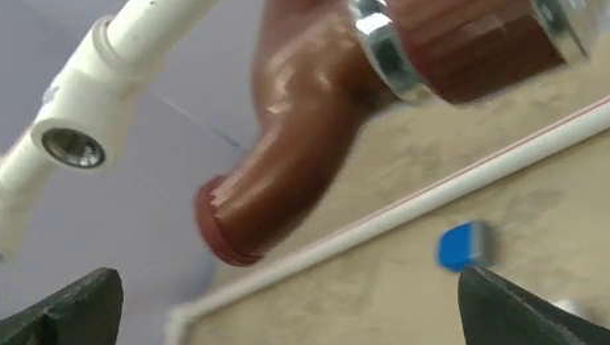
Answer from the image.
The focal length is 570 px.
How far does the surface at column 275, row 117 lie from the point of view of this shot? Approximately 115 millimetres
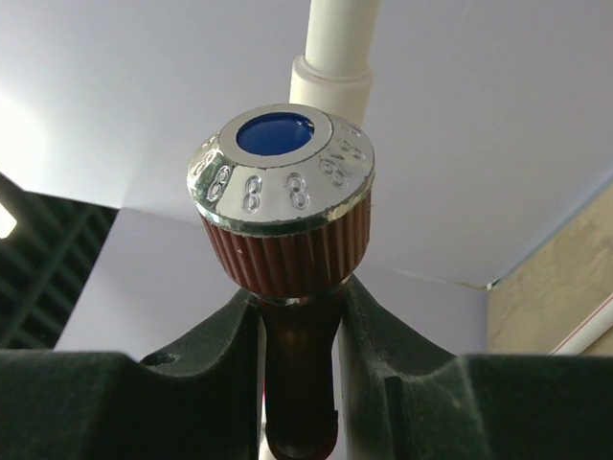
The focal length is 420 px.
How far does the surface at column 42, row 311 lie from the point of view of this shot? Approximately 2391 millimetres
